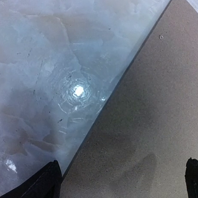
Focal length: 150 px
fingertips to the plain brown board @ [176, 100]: 8.6 cm
